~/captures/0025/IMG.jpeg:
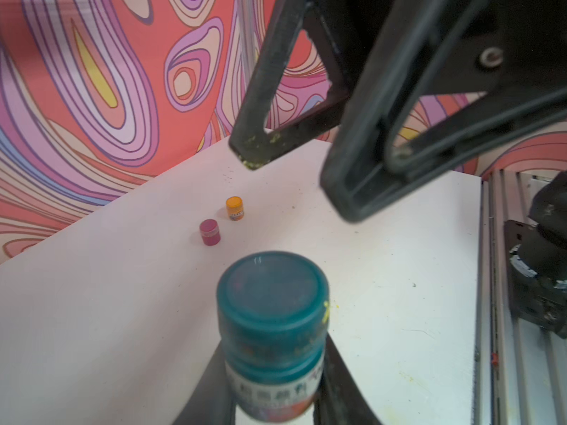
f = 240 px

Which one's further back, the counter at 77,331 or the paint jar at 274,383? counter
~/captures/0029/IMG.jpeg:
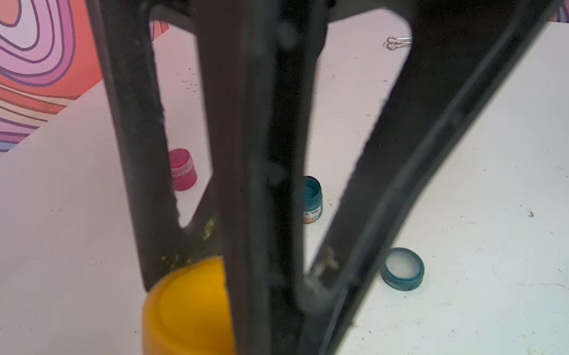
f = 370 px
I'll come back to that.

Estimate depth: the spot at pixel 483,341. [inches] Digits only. 11.7
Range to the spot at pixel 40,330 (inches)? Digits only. 12.0
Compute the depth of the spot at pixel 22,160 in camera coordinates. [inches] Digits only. 18.7
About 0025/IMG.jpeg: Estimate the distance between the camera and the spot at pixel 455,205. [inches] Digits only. 19.8
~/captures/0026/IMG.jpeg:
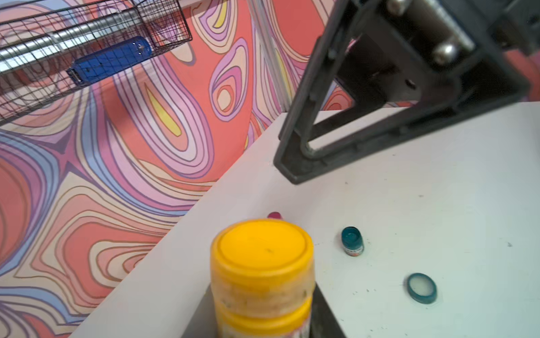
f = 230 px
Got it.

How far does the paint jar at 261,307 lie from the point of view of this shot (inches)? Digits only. 2.4
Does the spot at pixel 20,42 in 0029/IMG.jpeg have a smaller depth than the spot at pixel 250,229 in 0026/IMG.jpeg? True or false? false
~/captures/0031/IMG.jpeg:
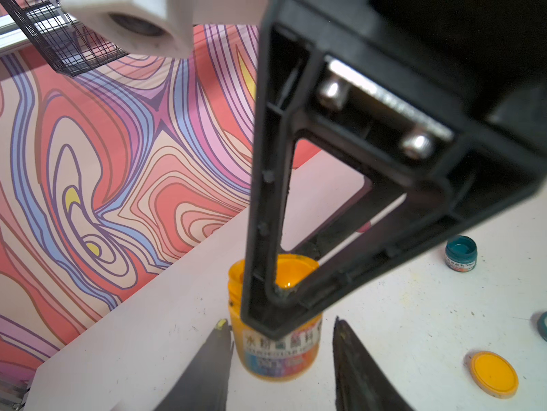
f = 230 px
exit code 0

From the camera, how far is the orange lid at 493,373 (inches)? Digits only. 8.4
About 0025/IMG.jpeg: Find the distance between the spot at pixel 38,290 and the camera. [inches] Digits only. 14.4
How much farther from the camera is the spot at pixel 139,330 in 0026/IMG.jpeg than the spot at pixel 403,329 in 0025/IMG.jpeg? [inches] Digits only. 3.8
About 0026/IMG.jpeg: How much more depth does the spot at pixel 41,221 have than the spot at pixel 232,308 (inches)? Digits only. 14.1
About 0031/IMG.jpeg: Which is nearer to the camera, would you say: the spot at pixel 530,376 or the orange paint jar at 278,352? orange paint jar at 278,352
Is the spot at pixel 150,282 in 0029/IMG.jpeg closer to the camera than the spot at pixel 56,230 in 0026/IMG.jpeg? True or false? true
